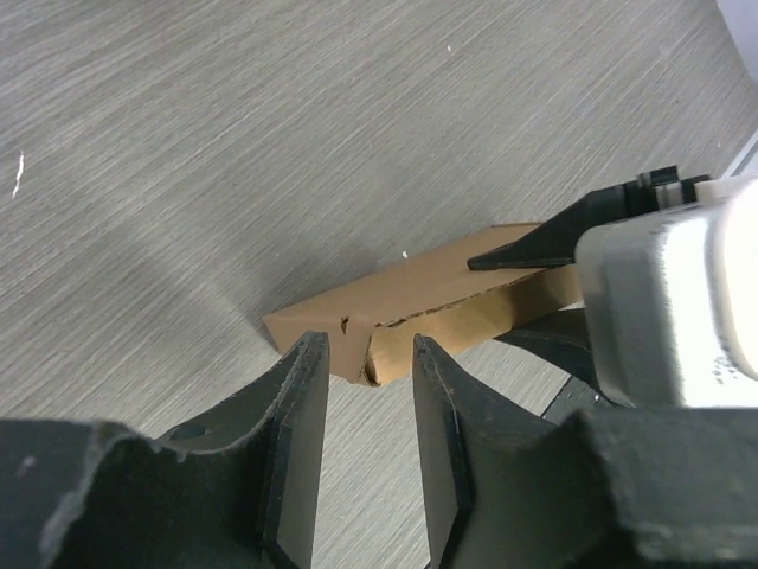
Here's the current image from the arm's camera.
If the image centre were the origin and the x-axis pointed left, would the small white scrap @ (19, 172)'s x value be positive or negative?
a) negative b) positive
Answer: b) positive
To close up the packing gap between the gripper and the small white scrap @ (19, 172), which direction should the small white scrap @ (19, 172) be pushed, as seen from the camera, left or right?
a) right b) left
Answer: a) right
